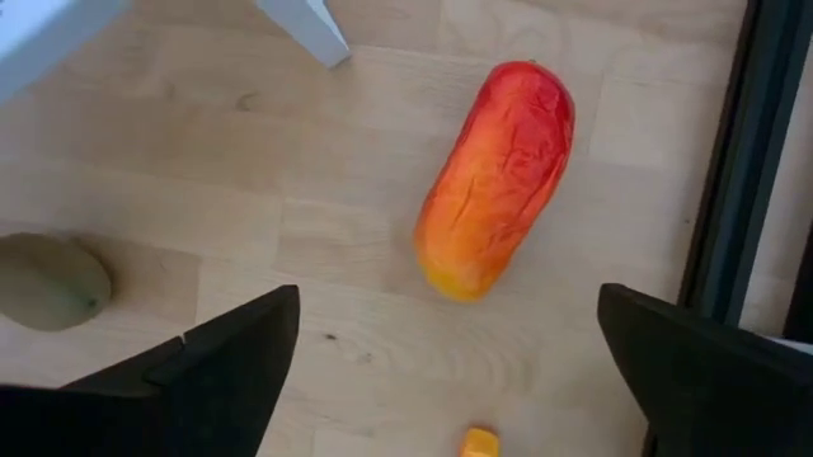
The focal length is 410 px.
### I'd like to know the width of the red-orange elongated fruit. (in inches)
1.9

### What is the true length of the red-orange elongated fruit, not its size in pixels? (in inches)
4.6

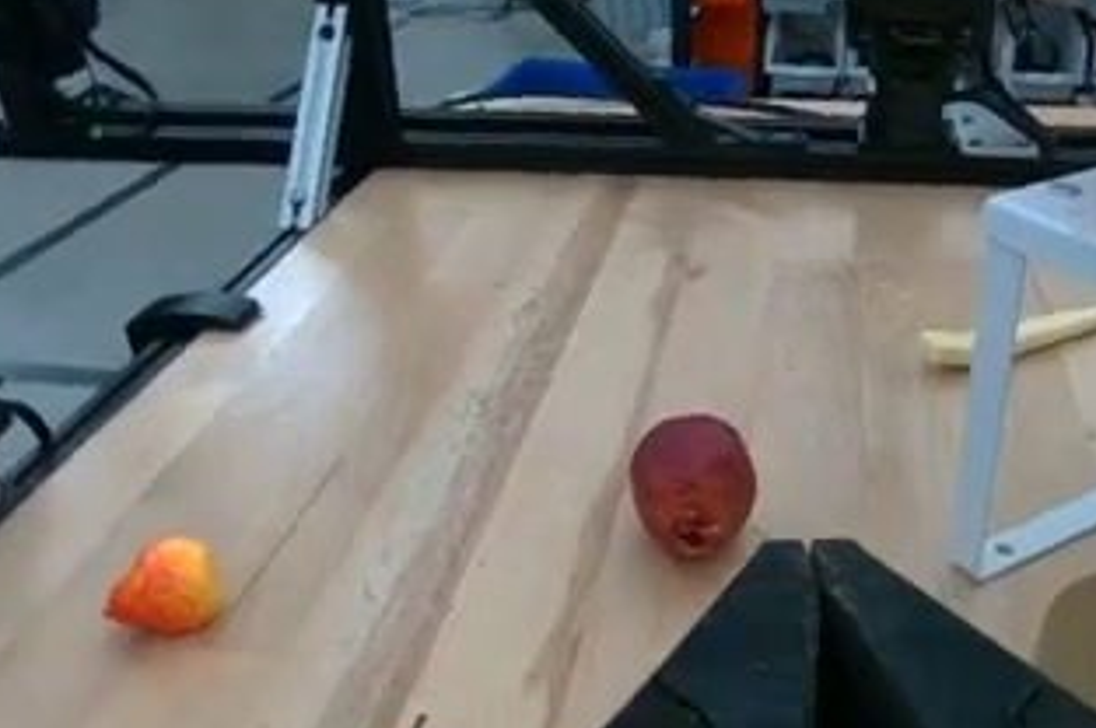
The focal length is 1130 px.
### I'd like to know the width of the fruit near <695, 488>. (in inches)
1.7

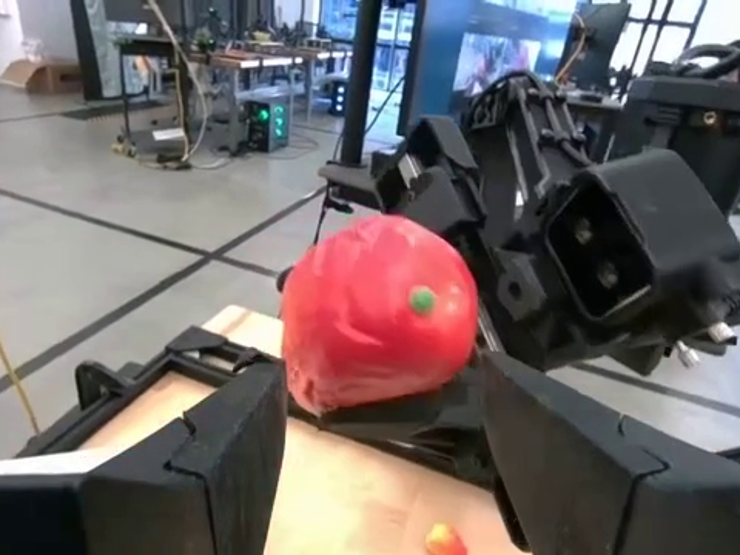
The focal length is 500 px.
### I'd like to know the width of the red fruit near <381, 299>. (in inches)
2.3

